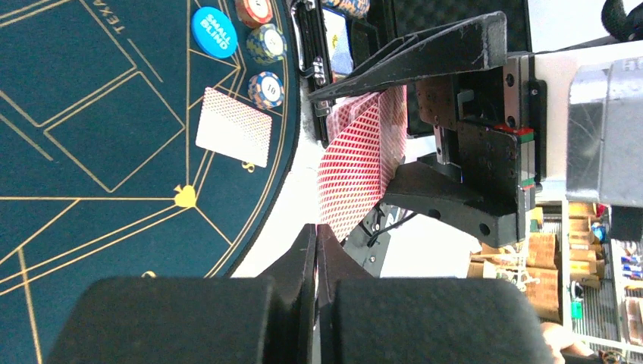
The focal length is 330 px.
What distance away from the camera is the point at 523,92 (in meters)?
0.151

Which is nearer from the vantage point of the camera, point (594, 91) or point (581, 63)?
point (594, 91)

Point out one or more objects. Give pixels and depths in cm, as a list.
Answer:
- blue disc (214,32): 33.0 cm

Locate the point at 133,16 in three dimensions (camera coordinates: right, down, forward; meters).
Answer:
(-0.162, -0.145, 0.276)

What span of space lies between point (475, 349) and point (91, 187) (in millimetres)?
289

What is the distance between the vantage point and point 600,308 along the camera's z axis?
9.967 ft

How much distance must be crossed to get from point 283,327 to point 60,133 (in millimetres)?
268

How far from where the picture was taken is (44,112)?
0.226m

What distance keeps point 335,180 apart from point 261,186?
8.92 inches

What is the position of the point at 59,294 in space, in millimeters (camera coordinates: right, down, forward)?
(-186, 77, 228)

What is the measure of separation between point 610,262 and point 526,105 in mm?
4208

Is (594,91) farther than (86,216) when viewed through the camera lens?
No

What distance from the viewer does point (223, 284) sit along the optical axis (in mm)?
33

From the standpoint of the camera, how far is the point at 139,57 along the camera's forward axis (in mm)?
278

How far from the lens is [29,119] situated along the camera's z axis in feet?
0.723

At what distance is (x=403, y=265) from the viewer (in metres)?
0.646

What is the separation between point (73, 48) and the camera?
24.1 cm
